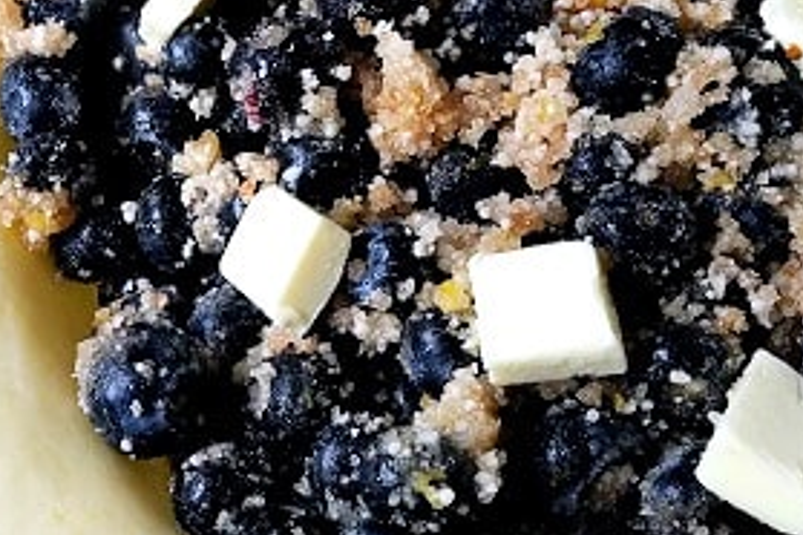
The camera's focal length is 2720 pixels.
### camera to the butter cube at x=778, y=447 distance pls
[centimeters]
The butter cube at x=778, y=447 has a depth from the camera of 28.5 cm.

